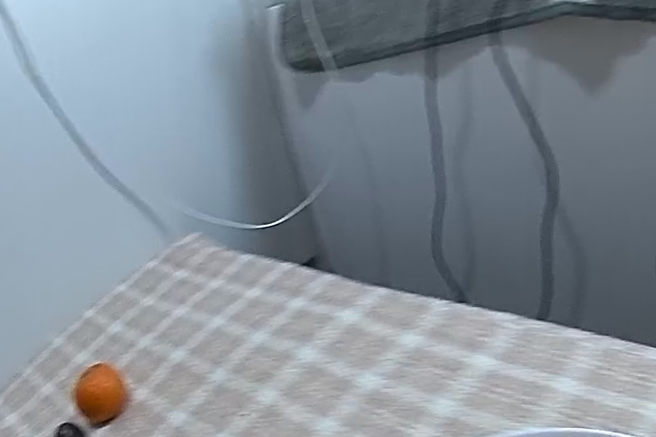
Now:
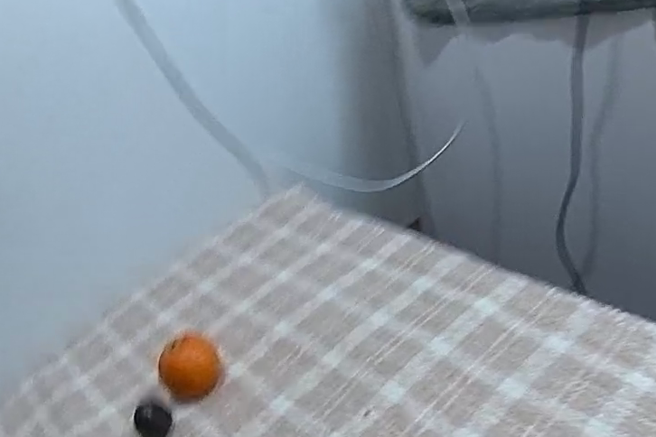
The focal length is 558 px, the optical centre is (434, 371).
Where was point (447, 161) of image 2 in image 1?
[333, 197]
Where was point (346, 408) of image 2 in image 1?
[230, 413]
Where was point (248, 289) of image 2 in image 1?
[150, 325]
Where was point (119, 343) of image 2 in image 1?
[43, 384]
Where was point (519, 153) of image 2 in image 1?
[394, 182]
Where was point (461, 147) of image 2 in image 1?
[343, 183]
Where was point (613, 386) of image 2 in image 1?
[458, 369]
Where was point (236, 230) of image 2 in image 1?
[141, 276]
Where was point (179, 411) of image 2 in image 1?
[92, 433]
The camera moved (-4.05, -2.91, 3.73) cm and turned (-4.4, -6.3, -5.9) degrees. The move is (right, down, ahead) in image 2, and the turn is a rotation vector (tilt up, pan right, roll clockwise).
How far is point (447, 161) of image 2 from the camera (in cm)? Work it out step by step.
In image 1: (333, 197)
Lens distortion: too large to triangulate
Depth by eye ≈ 56.6 cm
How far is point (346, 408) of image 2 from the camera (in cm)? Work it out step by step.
In image 1: (230, 413)
Lens distortion: too large to triangulate
Depth by eye ≈ 28.3 cm
